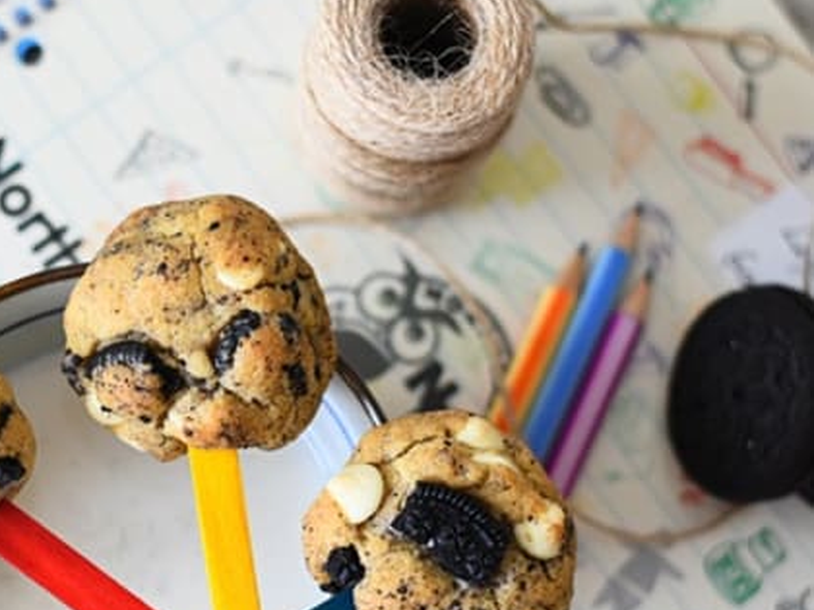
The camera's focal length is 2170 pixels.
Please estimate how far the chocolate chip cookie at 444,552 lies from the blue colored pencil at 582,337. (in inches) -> ~4 inches.
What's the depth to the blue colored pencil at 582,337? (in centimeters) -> ~49 centimeters.
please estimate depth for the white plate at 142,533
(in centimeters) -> ~46 centimeters.
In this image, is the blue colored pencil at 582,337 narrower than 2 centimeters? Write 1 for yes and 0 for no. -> 1
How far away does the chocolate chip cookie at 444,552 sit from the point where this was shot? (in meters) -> ~0.40 meters.
